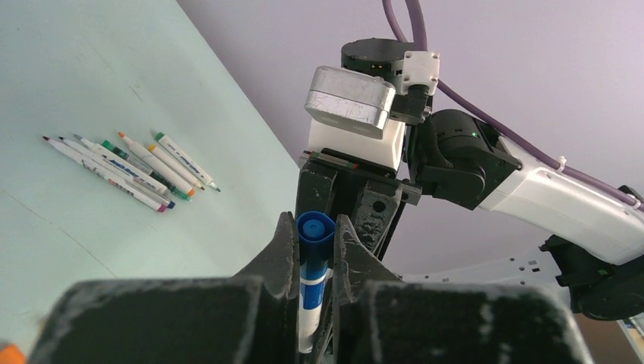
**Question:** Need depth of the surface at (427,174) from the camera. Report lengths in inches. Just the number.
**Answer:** 10.2

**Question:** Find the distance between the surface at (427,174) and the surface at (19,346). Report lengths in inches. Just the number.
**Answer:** 13.1

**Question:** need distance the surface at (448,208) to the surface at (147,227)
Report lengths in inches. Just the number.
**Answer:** 23.7

